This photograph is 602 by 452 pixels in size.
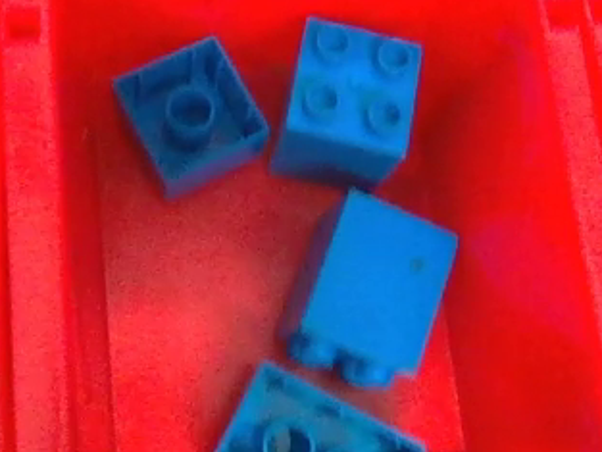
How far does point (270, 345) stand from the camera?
0.698 feet

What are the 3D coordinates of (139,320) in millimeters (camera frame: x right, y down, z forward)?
(-45, 26, 208)

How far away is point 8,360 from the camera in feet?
0.429

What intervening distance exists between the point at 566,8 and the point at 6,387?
0.138 meters

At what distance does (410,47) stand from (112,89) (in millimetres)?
79

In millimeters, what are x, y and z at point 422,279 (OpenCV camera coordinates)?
(30, 14, 191)

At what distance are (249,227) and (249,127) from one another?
29 mm

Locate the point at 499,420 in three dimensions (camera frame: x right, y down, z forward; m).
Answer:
(0.051, 0.050, 0.194)

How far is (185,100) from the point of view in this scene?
20.4cm

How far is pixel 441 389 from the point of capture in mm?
218

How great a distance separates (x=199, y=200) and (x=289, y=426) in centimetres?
7.0

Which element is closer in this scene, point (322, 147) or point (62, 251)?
point (62, 251)

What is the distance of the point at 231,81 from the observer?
0.205 metres

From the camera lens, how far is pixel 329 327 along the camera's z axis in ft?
0.602

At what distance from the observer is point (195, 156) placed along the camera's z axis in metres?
0.208

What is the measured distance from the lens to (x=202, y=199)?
218 mm

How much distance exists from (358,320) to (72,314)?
0.074m

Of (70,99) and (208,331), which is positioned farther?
(208,331)

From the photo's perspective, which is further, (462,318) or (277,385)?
(462,318)

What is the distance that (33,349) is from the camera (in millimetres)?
129

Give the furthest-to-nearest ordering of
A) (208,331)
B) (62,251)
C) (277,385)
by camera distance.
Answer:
(208,331) > (277,385) > (62,251)

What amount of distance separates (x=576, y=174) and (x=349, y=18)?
2.97 inches

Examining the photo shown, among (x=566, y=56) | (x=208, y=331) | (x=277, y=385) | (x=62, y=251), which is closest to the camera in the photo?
(x=62, y=251)
